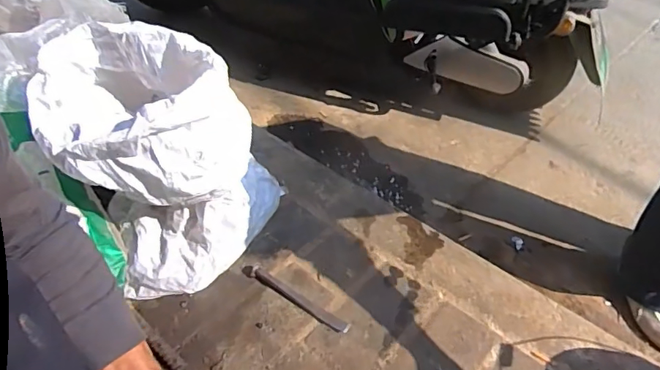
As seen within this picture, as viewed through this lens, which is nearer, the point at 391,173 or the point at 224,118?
the point at 224,118

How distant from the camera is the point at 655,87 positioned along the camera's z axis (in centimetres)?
199.2

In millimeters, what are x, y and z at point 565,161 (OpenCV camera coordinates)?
(761, -77, 1563)

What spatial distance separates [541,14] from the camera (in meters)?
1.351

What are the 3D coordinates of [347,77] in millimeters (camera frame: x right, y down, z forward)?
(62, -387, 1737)

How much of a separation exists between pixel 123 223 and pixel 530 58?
1.235 metres

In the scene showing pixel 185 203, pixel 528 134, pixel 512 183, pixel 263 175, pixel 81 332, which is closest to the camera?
pixel 81 332

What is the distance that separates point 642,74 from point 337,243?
5.944 feet

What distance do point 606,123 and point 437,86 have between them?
0.690 m

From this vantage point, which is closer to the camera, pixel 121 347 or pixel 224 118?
pixel 121 347

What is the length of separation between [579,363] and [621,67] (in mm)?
1714

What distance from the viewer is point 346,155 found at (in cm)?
151.9

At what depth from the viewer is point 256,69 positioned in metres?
1.926

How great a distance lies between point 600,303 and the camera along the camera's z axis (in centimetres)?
114.9

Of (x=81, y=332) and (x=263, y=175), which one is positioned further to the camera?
(x=263, y=175)

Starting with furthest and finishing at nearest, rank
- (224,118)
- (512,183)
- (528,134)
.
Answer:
(528,134)
(512,183)
(224,118)

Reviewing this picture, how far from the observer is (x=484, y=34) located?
140.7cm

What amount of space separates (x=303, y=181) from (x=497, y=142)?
0.801 m

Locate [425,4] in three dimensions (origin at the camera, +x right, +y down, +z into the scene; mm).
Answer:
(273, -516, 1387)

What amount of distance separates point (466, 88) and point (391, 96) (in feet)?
0.850

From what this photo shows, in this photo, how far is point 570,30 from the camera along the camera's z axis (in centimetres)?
137.3

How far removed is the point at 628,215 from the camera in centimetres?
139.6

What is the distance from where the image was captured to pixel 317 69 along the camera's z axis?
1782mm
